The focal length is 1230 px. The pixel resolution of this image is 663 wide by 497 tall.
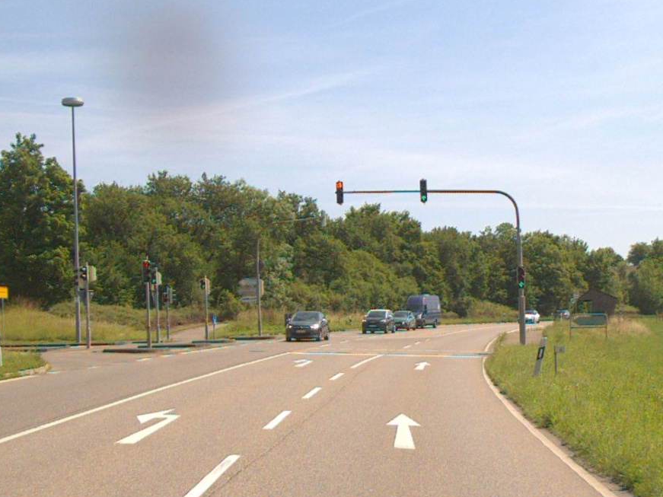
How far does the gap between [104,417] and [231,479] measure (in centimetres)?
712

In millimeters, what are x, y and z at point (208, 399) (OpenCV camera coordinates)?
(-2154, 2516, 21560)

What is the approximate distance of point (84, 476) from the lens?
11.4 meters

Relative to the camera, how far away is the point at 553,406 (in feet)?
58.9

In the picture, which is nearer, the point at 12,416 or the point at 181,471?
the point at 181,471

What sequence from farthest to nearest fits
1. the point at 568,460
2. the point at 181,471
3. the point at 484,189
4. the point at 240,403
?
the point at 484,189, the point at 240,403, the point at 568,460, the point at 181,471

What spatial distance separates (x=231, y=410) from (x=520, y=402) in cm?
544

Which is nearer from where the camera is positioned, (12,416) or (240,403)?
(12,416)

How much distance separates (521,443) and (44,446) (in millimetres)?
5639

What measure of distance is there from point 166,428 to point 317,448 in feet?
10.2

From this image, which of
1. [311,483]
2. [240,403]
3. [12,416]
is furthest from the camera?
[240,403]

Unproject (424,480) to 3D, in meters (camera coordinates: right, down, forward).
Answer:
(0.87, 2.07, 11.39)

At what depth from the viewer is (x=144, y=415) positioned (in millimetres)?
18123

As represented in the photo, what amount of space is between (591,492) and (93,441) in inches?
253

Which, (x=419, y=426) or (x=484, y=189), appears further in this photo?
(x=484, y=189)

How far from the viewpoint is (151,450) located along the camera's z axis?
1379cm

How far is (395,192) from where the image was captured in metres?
49.0

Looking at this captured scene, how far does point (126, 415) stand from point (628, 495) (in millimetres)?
9462

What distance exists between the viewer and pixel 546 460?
13.1 metres

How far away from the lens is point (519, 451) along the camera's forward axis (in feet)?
45.8

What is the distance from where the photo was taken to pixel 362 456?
1322 centimetres

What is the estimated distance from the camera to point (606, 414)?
52.5 ft

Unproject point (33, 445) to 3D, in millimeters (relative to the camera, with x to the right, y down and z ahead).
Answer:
(-3385, 2140, 14103)
